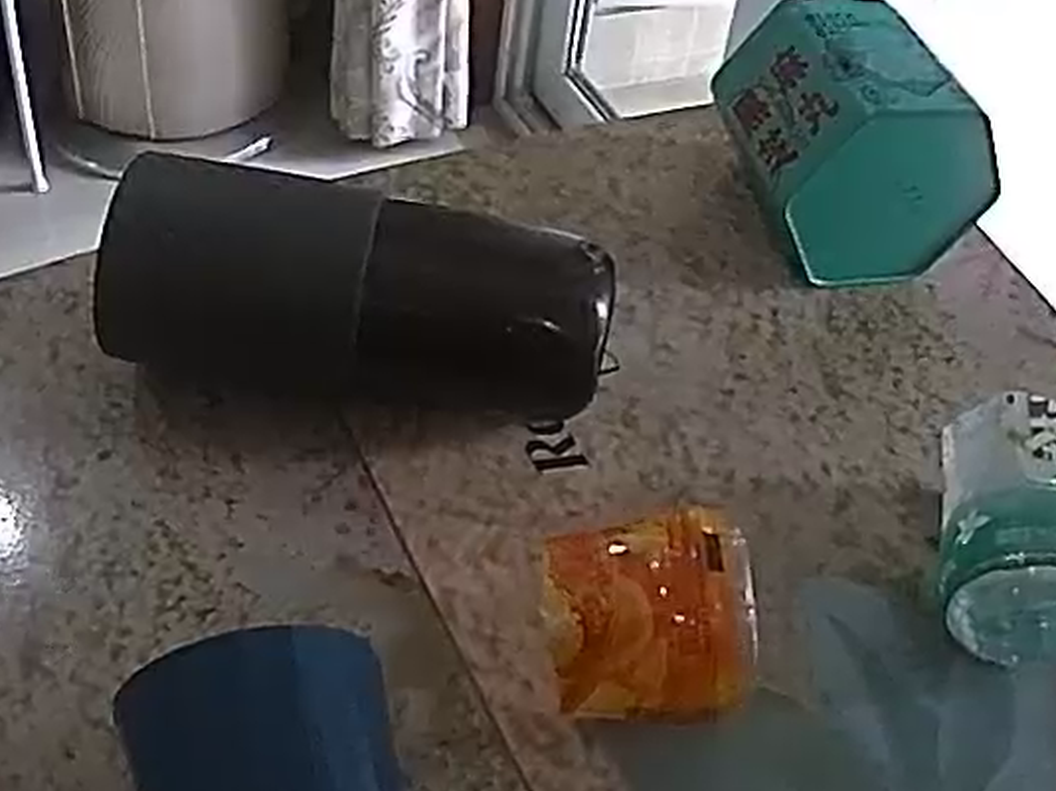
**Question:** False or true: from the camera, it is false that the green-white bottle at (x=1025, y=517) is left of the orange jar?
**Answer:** true

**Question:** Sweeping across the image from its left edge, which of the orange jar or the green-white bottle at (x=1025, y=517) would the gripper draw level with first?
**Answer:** the orange jar

